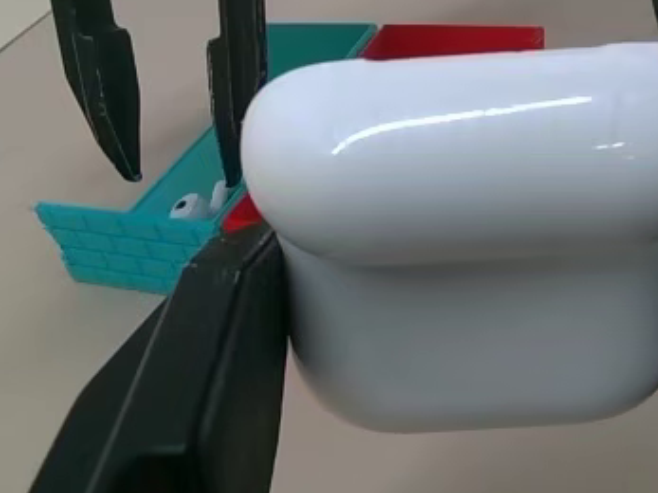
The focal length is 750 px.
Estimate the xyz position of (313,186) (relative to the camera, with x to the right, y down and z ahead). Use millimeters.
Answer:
(-1, -6, 74)

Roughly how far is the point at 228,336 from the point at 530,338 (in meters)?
0.04

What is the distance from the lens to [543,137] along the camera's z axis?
70 millimetres

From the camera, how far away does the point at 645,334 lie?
8.3 centimetres

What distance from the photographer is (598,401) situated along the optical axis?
87mm

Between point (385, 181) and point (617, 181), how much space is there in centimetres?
2.2

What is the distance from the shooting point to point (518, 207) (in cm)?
7.2

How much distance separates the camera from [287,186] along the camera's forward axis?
7.5 centimetres

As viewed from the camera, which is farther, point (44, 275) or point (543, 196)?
point (44, 275)

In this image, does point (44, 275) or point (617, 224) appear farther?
point (44, 275)

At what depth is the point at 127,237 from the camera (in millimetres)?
242

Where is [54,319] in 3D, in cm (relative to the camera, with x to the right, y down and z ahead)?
(-8.8, 2.3, 25.3)

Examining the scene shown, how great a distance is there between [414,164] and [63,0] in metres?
0.18

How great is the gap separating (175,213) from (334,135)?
19.8 centimetres

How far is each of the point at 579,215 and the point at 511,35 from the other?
0.25 meters

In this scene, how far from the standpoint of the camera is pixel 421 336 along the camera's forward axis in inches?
3.47

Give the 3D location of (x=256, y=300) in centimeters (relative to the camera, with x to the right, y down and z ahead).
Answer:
(-0.8, 0.6, 8.2)

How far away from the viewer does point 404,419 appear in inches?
3.67

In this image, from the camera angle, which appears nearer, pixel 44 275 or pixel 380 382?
pixel 380 382

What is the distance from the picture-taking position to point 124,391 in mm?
68
